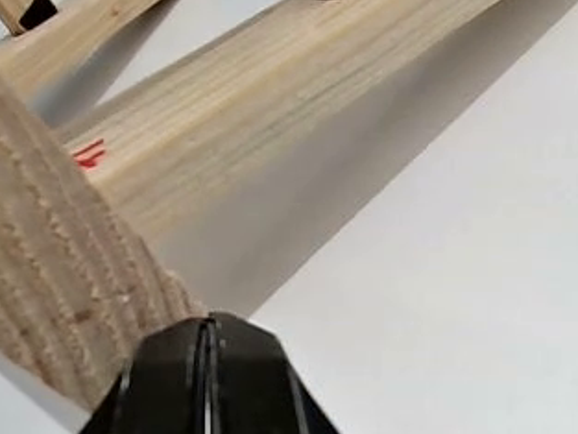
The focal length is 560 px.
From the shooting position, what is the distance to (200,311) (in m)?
0.107

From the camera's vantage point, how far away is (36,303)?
0.088 meters

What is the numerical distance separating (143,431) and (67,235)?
39 millimetres

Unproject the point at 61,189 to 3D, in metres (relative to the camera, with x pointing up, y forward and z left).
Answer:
(0.005, 0.089, 0.037)

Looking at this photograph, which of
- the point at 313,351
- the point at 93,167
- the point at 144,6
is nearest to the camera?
the point at 93,167

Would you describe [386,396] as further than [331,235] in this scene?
No

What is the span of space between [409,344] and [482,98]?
0.090 meters

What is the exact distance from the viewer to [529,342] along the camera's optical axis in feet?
0.430

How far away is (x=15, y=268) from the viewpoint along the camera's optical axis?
0.086 m

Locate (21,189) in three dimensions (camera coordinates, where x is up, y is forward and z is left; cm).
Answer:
(0.5, 8.5, 4.2)

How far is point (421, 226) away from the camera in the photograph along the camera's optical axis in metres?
0.163

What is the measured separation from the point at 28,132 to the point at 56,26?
21.6cm

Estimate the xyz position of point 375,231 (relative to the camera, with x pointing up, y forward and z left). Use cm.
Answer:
(-0.5, 16.7, -2.4)

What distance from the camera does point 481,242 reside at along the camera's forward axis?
154 mm

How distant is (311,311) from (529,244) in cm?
5.6

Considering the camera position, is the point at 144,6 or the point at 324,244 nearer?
the point at 324,244

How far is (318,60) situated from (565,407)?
0.094 m

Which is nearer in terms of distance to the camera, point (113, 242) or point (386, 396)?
point (113, 242)

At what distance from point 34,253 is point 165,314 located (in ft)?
0.085

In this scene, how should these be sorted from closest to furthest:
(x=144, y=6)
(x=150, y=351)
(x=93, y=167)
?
(x=150, y=351) → (x=93, y=167) → (x=144, y=6)

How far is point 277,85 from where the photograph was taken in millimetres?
138

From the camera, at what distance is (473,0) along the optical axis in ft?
0.556

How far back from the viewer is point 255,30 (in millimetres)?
168
